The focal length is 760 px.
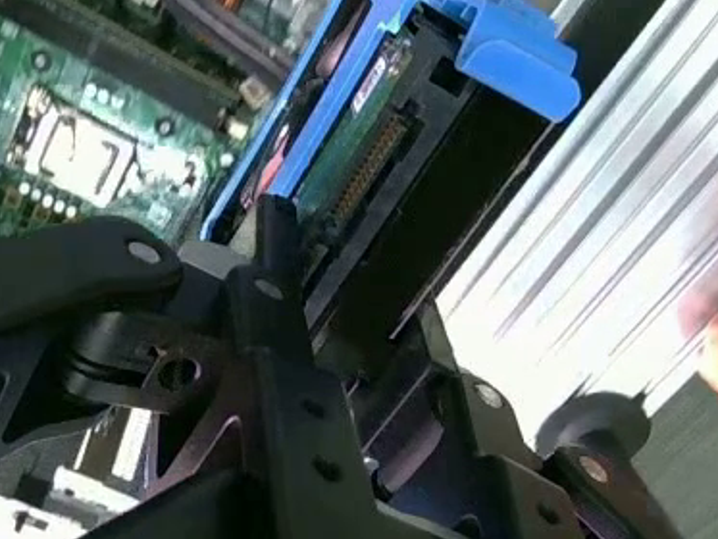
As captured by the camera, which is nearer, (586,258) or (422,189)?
(422,189)

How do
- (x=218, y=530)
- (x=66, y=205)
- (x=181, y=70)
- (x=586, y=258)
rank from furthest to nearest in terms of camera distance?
(x=586, y=258)
(x=66, y=205)
(x=181, y=70)
(x=218, y=530)

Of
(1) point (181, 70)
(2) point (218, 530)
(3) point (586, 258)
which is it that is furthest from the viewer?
(3) point (586, 258)

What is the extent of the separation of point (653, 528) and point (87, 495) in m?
0.358

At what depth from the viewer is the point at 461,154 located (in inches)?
5.24

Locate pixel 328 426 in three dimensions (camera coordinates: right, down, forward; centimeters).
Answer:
(-0.4, 1.9, 9.0)

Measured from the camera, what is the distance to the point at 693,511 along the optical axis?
1.818m

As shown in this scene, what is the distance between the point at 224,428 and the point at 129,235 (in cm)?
3.5

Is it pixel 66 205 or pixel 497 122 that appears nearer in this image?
pixel 497 122

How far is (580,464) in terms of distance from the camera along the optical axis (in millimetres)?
122

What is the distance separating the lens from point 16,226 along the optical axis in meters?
0.446

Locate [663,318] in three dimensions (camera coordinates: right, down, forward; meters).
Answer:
(0.200, 0.034, 0.526)

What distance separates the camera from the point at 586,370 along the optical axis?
21.35 inches

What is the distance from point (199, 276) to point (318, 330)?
0.096 ft

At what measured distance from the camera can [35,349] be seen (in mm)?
92

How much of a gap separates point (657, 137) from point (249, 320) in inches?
16.27

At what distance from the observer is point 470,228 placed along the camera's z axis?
0.140 metres

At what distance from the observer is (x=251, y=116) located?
417mm

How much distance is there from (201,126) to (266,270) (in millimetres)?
316

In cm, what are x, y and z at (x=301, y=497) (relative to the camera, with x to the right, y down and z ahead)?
(-0.6, 2.3, 7.6)

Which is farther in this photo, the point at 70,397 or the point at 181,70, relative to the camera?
the point at 181,70

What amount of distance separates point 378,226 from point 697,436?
176.0cm

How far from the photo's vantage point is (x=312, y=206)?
145mm
